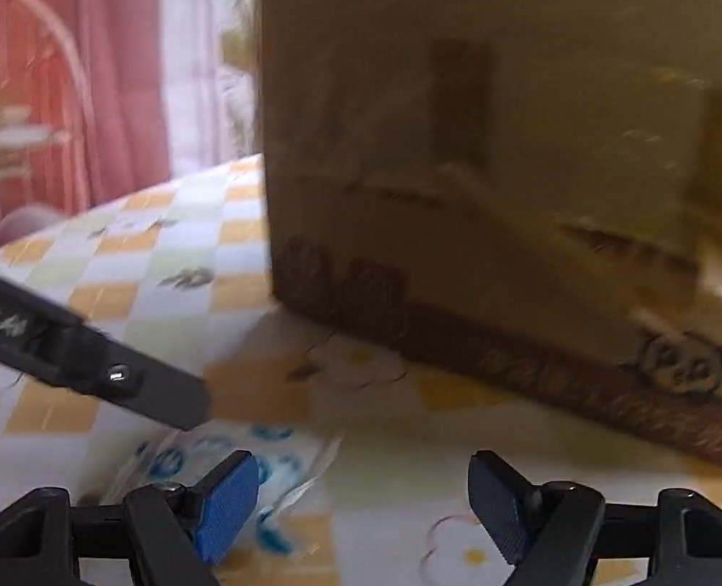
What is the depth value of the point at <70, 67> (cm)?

48.0 centimetres

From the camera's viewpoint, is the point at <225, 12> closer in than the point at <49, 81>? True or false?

false

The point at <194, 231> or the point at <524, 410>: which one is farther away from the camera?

the point at <194, 231>

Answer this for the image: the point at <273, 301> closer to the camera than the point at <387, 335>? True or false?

false

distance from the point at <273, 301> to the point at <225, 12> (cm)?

48.2 centimetres

